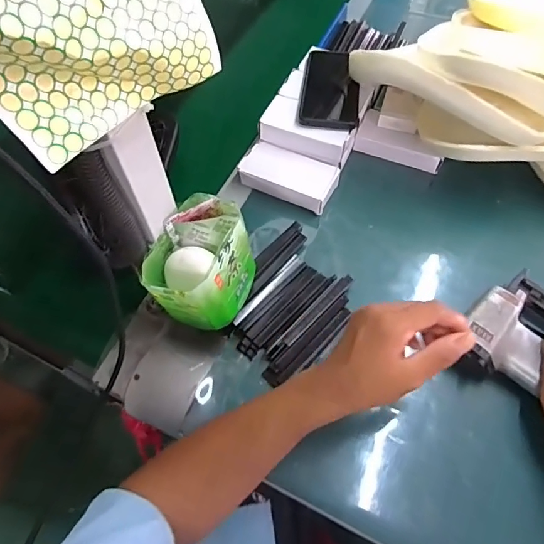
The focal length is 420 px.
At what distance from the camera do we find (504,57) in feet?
1.59

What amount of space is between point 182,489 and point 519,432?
320 mm

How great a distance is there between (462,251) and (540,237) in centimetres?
9.4

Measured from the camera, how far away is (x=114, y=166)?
1.000 feet

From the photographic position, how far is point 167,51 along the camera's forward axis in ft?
0.82

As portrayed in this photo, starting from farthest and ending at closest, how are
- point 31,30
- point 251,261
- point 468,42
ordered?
point 468,42 → point 251,261 → point 31,30

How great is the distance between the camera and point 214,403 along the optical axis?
45.5 centimetres

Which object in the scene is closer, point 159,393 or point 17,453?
point 159,393

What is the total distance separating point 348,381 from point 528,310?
0.859 ft

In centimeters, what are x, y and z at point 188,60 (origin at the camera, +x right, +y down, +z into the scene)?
(-5.5, -14.0, 26.7)

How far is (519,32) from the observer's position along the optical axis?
477 mm

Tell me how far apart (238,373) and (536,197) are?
0.45 meters

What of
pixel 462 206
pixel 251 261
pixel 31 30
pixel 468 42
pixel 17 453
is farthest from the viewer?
pixel 17 453

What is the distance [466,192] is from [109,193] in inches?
18.92

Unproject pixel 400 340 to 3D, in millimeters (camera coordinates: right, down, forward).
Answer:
(95, 50, 322)

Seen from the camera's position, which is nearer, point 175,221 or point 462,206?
point 175,221

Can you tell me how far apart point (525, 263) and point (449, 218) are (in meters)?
0.11

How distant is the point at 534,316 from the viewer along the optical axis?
460 millimetres

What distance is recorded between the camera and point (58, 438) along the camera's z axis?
49.26 inches

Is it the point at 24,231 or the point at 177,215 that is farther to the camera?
the point at 24,231

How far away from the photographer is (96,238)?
1.706ft

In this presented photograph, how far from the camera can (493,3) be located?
1.562ft

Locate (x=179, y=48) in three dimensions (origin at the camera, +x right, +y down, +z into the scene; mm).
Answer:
(-59, -142, 257)
